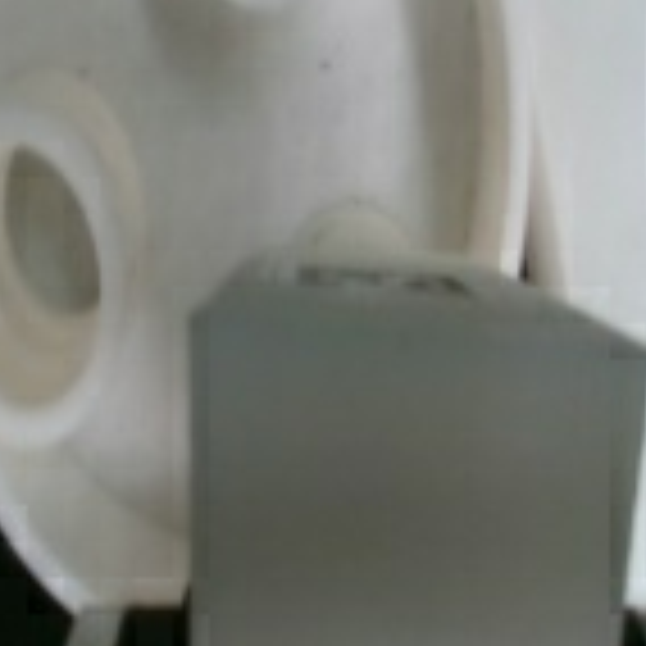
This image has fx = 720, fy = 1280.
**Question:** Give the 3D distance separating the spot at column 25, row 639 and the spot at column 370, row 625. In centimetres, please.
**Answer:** That's roughly 11.9 centimetres.

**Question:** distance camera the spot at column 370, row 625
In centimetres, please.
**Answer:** Close to 6.8 centimetres.

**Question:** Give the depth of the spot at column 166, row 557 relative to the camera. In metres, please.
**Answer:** Depth: 0.141 metres.

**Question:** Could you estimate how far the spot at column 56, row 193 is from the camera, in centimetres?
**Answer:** About 13.5 centimetres from the camera.

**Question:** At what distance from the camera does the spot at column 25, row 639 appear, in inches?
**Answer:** I'd say 6.4 inches.

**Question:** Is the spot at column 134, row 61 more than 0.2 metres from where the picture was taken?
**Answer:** No

